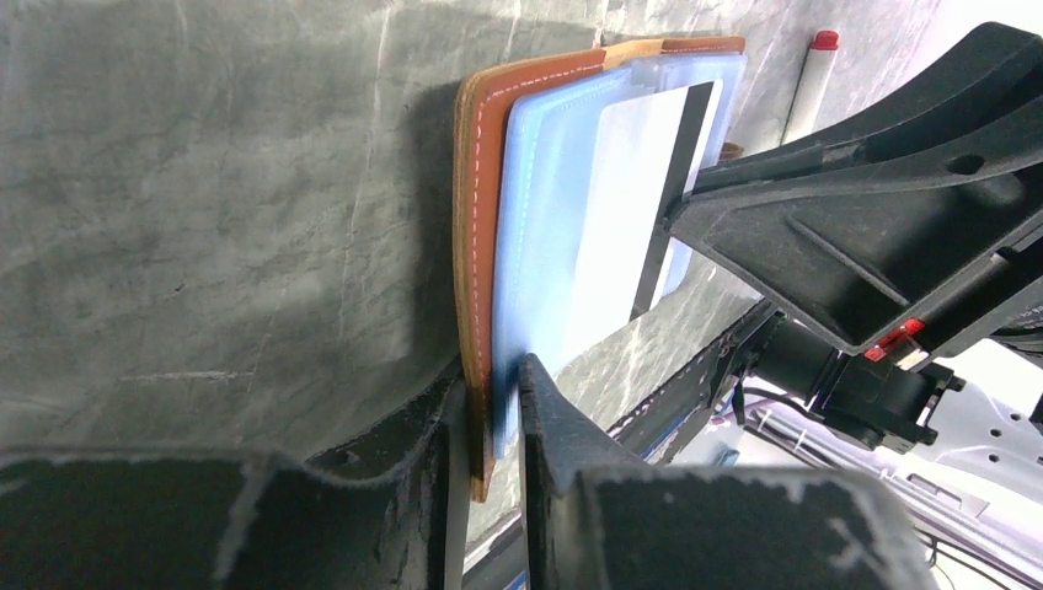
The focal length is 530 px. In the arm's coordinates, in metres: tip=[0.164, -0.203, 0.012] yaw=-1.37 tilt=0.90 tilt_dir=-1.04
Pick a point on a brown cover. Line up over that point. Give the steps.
Brown cover: pixel (490, 91)
Where the gripper would land: (473, 345)
Gap right in the picture ≈ -0.006 m (measured in the arm's xy plane; from this camera angle, the point appears right of the landing spot)
Gap up in the picture ≈ 0.076 m
Picture right, in the arm's axes = (cos(yaw), sin(yaw)) = (cos(-1.37), sin(-1.37)) = (0.199, -0.980)
Picture up, in the arm's axes = (-sin(yaw), cos(yaw)) = (0.980, 0.199)
Move = gap right · picture right + gap up · picture up = -0.006 · (0.199, -0.980) + 0.076 · (0.980, 0.199) = (0.073, 0.021) m
Goal = tip + move = (0.164, -0.203) + (0.073, 0.021) = (0.237, -0.182) m
Distance to move = √(0.073² + 0.021²) = 0.076 m
Lined up to begin with (within 0.02 m)? 0.076 ≥ 0.02, so no
